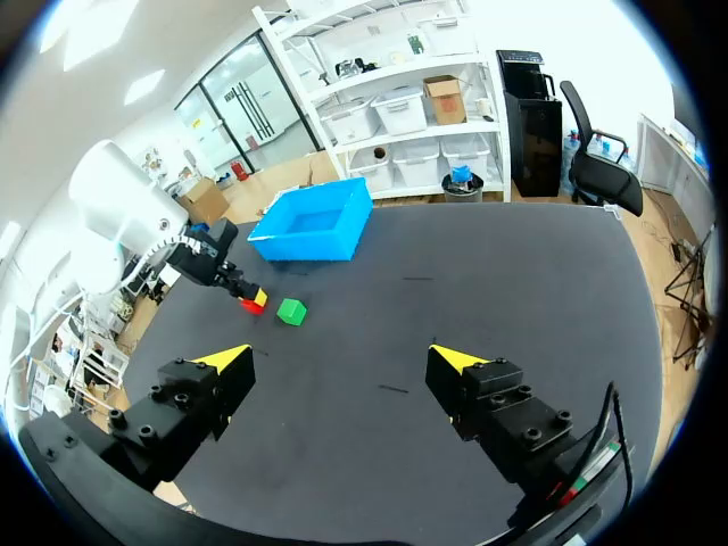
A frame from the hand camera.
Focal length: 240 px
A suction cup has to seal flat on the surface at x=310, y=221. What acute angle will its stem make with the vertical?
About 3°.

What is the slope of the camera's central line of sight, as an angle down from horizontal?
About 45°.

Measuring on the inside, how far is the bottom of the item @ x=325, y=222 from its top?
About 2.7 in.

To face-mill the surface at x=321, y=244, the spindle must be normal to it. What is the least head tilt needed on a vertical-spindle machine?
About 88°.

